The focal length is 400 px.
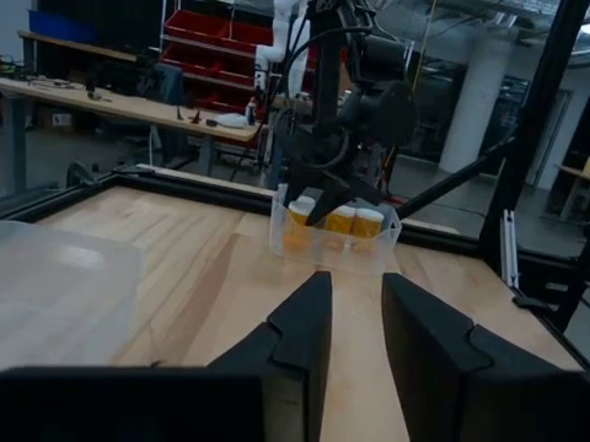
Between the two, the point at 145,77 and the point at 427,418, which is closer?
the point at 427,418

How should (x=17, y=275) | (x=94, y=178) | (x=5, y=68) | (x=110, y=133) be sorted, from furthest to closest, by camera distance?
(x=110, y=133) → (x=5, y=68) → (x=94, y=178) → (x=17, y=275)

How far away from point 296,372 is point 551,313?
64.7 centimetres

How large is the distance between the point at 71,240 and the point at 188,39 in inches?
133.33

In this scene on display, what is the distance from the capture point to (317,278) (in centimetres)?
9.9

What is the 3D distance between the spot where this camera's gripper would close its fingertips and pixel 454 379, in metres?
0.049

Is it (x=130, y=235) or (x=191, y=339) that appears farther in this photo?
(x=130, y=235)

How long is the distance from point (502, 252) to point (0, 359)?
713 millimetres

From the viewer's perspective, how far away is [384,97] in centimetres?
49.3

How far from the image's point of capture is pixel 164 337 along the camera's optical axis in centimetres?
39.1

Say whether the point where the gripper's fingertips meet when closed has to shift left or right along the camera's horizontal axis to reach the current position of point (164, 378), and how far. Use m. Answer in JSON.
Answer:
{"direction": "left", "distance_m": 0.031}

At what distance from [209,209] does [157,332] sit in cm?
36.7

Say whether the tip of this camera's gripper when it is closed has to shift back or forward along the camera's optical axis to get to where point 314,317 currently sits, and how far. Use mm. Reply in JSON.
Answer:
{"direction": "back", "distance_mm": 31}

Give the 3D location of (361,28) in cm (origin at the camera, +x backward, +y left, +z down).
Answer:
(-53.0, -9.1, -25.9)

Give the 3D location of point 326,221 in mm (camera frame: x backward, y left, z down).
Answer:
(-608, -49, 1)

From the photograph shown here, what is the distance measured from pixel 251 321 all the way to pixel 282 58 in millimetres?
1997

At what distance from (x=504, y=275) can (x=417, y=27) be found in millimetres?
4639

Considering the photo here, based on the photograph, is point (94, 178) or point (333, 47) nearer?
point (333, 47)

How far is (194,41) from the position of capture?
3.330 m

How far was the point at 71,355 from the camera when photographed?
1.150ft

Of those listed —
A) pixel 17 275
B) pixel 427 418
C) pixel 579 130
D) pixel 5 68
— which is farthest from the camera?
pixel 579 130

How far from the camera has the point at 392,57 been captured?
1.762ft

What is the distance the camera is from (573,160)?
4.653 metres

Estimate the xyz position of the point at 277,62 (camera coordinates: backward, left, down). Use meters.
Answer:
(-2.186, 0.093, -0.868)

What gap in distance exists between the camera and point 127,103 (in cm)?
221.9

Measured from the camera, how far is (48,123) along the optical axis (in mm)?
3673

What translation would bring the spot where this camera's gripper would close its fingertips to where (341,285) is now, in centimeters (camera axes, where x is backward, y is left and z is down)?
(-45.0, -4.7, 7.1)
